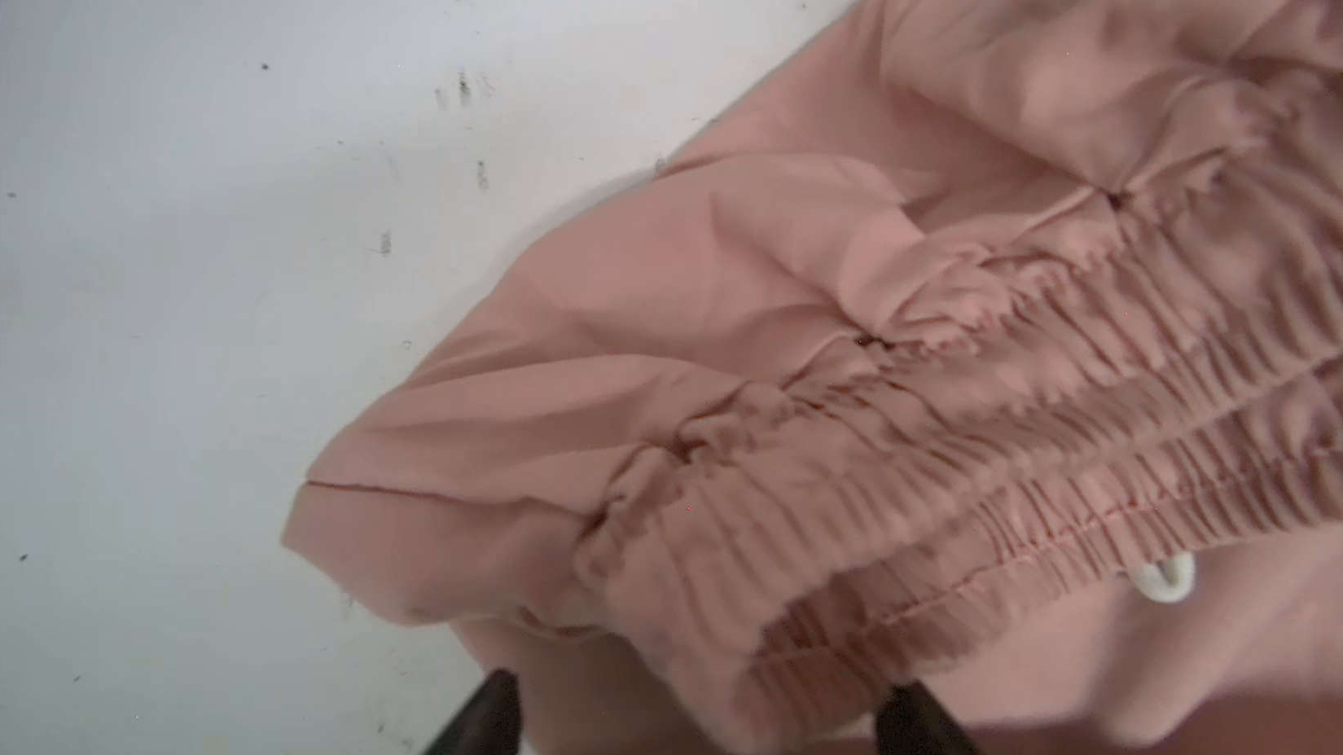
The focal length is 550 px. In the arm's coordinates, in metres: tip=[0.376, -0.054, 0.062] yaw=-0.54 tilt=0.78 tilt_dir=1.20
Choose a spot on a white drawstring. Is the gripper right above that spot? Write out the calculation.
White drawstring: at (1167, 579)
Spot straight below the gripper: (703, 677)
Error right in the picture ≈ 0.099 m
Error up in the picture ≈ 0.016 m
Picture right, in the arm's axes = (cos(yaw), sin(yaw)) = (cos(-0.54), sin(-0.54)) = (0.858, -0.514)
Picture up, in the arm's axes = (-sin(yaw), cos(yaw)) = (0.514, 0.858)
Move = error right × picture right + error up × picture up = 0.099 × (0.858, -0.514) + 0.016 × (0.514, 0.858) = (0.093, -0.037) m
New position = tip + move = (0.376, -0.054) + (0.093, -0.037) = (0.469, -0.091) m
Distance to move = √(0.093² + (-0.037)²) = 0.100 m
Lined up (within 0.02 m)? 0.100 ≥ 0.02, so no
